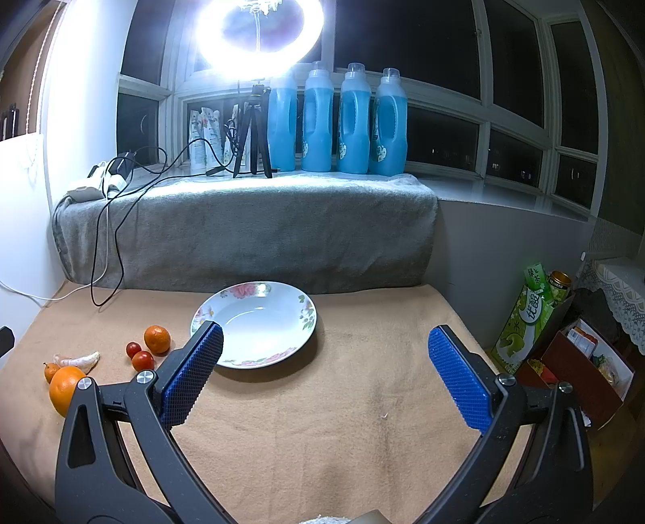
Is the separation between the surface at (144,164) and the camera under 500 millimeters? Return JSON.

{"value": false}

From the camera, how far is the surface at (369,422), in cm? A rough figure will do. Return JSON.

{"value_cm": 21}

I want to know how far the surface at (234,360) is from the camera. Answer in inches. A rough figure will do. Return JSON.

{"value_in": 11}

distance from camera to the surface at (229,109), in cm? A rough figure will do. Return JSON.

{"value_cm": 92}

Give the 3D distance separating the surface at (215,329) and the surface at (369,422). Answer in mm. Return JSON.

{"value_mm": 207}

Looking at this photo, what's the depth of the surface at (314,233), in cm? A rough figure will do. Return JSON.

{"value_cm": 39}

